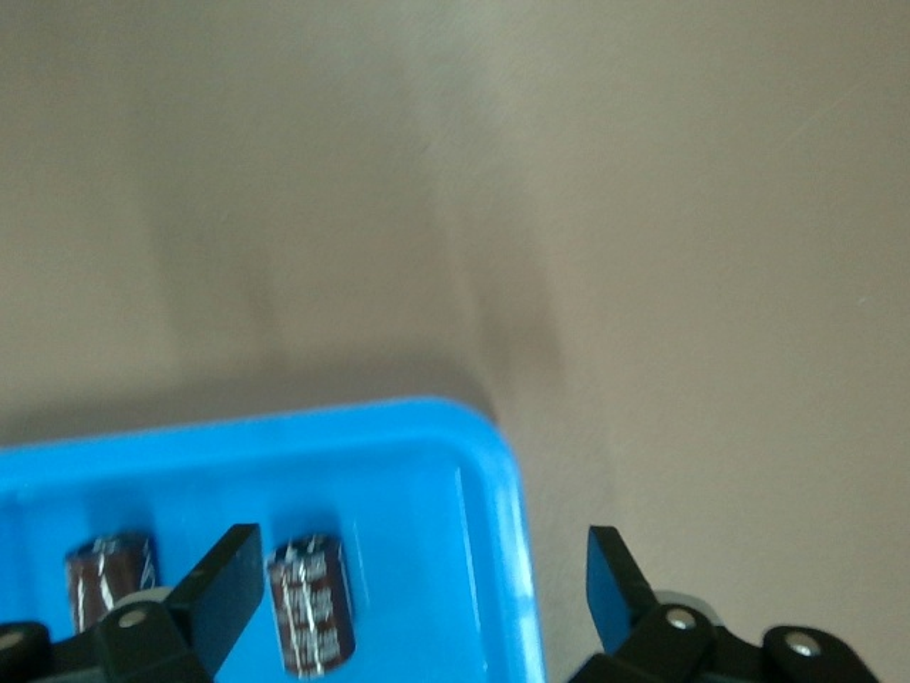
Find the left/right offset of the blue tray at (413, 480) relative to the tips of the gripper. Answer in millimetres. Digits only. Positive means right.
-10
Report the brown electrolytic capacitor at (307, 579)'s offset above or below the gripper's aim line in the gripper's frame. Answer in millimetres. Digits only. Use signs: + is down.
+29
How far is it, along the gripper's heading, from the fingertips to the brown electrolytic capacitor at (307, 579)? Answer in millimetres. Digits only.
41
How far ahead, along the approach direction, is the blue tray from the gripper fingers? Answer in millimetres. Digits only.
72
